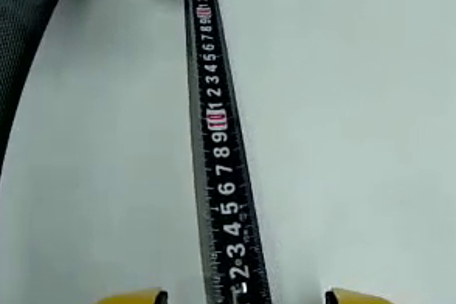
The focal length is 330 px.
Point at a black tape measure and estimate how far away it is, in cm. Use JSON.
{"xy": [239, 292], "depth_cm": 12.5}
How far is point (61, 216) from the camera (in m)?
0.159
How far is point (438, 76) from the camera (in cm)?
19.9
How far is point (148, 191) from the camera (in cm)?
16.6
